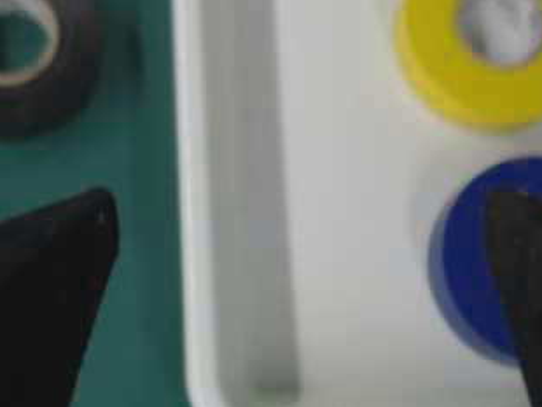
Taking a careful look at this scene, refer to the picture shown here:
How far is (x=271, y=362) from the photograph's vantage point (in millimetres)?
392

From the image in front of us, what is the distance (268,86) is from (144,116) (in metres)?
0.047

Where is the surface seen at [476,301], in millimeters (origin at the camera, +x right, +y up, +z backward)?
(71, -34, -388)

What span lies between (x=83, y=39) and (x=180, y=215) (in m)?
0.076

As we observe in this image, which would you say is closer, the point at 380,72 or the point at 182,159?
the point at 182,159

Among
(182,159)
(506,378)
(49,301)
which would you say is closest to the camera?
(49,301)

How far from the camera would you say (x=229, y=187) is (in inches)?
15.56

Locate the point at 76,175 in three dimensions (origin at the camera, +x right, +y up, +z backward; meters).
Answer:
(-0.067, 0.010, -0.398)

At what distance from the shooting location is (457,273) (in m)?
0.390

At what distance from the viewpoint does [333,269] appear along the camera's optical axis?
403mm

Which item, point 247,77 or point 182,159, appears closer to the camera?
point 182,159

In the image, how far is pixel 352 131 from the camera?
41.7cm

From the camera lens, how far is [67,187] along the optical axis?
15.61 inches

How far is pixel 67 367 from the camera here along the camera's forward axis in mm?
138

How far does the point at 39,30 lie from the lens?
407 millimetres

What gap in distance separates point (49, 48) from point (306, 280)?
0.391 feet

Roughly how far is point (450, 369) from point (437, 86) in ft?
0.332

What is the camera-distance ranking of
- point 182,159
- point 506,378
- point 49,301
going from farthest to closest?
point 506,378
point 182,159
point 49,301

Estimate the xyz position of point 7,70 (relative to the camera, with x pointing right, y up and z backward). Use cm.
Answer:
(-9.2, 4.6, -40.0)

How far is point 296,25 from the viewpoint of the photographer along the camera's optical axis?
423mm

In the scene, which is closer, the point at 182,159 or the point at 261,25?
the point at 182,159

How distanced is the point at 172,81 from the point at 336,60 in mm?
62

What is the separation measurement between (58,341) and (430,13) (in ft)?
0.988
